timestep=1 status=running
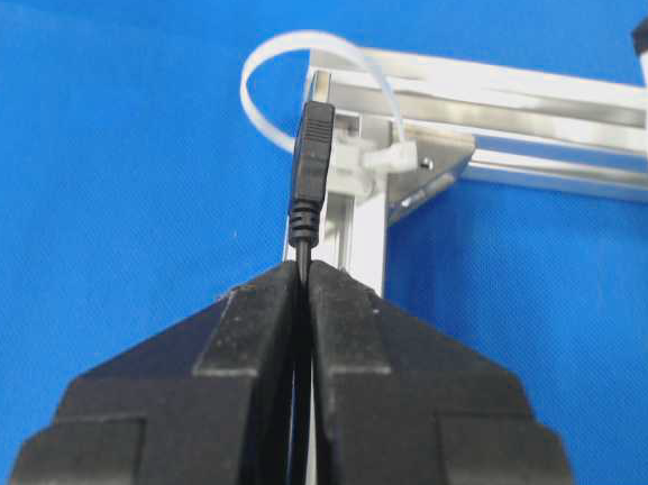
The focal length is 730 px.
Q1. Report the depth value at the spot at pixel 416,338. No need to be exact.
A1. About 97 mm

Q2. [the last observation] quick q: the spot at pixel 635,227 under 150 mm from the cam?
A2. No

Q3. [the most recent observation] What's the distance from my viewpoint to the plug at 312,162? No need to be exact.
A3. About 163 mm

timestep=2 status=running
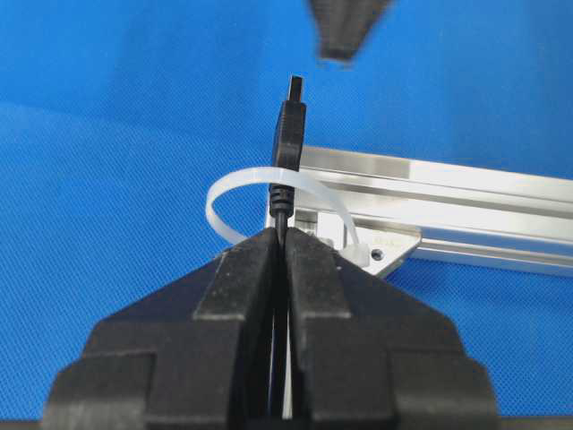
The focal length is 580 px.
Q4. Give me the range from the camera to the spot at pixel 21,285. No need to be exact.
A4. About 213 mm

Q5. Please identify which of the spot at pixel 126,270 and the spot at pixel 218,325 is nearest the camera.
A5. The spot at pixel 218,325

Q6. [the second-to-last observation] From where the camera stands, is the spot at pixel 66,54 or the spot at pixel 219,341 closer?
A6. The spot at pixel 219,341

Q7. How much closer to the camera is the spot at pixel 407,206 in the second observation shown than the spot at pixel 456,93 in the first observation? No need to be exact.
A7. 33 mm

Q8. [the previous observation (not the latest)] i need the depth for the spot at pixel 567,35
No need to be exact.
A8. About 296 mm

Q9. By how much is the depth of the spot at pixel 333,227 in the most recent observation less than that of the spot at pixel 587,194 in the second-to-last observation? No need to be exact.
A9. 59 mm

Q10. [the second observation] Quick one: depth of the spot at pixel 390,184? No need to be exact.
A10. About 214 mm

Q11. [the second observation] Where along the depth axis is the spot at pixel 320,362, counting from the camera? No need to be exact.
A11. About 72 mm

